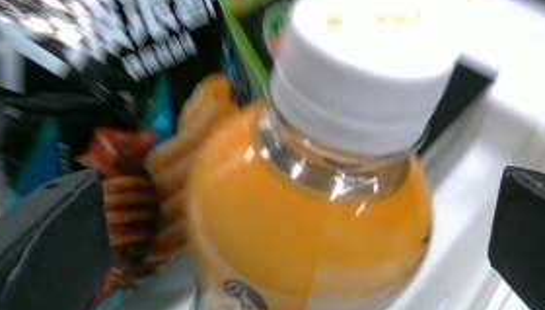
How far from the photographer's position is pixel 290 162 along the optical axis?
0.092 meters

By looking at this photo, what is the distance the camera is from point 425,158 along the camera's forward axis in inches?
9.11

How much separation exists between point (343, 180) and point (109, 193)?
0.313 ft

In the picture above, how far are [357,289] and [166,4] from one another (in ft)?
0.408

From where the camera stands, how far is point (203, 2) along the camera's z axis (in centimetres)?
17.9

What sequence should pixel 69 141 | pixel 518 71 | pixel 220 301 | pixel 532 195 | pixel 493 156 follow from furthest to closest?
pixel 518 71, pixel 493 156, pixel 69 141, pixel 220 301, pixel 532 195

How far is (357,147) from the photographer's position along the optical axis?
0.085 meters

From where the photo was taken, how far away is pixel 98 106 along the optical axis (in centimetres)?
14.1

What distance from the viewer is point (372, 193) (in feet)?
0.304

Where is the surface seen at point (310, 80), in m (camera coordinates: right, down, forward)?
(0.007, -0.014, 0.080)

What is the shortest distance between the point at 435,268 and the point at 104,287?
17.9cm

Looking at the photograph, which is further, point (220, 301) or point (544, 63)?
point (544, 63)

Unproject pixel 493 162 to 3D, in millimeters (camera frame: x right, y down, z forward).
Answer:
(160, 6, 311)

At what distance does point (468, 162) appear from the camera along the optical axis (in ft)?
1.009

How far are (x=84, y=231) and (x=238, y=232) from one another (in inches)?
1.24

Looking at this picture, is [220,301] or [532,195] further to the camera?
[220,301]

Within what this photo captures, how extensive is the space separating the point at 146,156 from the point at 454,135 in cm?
19.8

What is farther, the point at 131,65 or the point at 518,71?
the point at 518,71

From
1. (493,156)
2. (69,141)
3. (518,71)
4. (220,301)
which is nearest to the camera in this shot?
(220,301)

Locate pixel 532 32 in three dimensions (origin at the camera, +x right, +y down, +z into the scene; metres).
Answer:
(0.288, -0.136, 0.478)

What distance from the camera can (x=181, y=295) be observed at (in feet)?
0.688

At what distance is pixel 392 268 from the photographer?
3.71 inches

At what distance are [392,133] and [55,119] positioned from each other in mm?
110
